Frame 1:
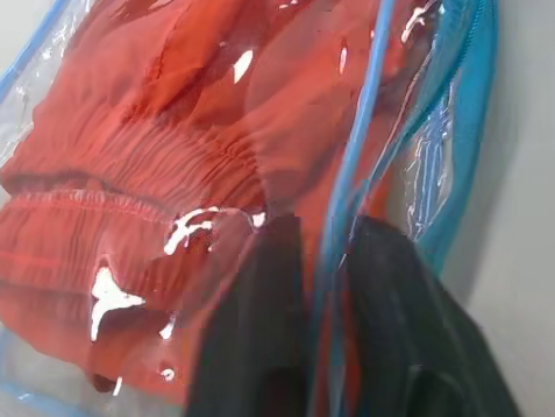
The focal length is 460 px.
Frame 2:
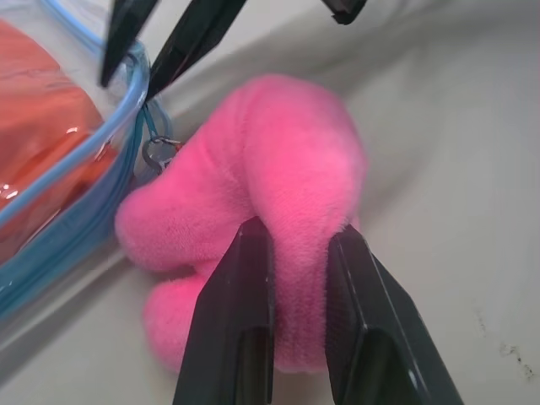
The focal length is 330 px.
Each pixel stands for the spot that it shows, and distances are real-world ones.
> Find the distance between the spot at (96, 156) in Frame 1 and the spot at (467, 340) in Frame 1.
About 11.8 centimetres.
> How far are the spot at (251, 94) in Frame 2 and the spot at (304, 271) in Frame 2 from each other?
About 5.7 centimetres.
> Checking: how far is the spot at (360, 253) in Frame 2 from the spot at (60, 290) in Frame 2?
About 13.7 centimetres.
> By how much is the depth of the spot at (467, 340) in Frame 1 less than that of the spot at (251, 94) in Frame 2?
3.6 centimetres.
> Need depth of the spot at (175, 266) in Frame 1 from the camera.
About 11.9 centimetres.
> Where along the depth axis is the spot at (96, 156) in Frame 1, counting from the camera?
About 14.1 centimetres.
